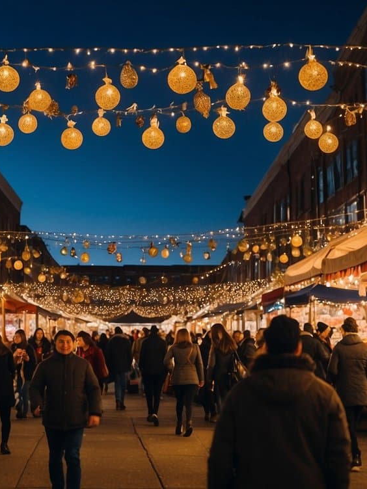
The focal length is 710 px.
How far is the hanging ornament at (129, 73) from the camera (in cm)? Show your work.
Endpoints: (129, 60), (129, 89)
Actual size ≈ 39.5 cm
Apparent size = 89 - 60 = 29 px
Distance = focal length · actual size / apparent size = 710 · 39.5 / 29 = 967.1 cm
